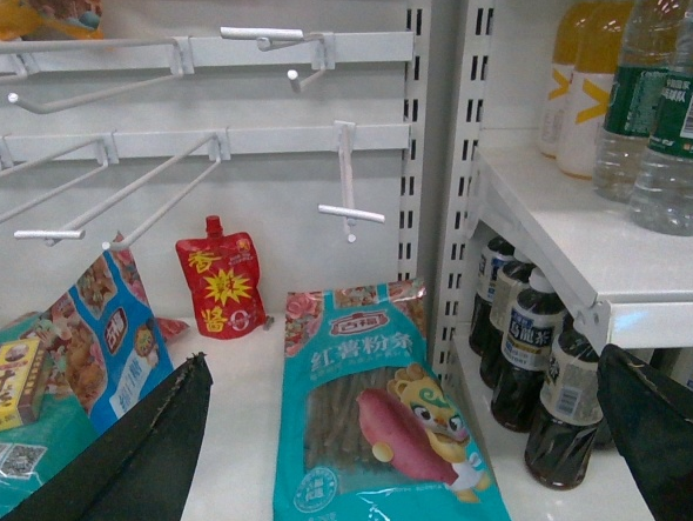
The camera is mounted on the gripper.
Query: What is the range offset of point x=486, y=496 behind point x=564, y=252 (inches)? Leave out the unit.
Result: 2.1
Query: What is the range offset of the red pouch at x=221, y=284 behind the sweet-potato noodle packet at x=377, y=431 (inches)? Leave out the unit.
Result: 7.0
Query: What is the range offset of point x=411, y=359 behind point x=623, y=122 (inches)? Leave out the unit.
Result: 5.0
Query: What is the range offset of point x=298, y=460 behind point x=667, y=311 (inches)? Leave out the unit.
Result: 6.2
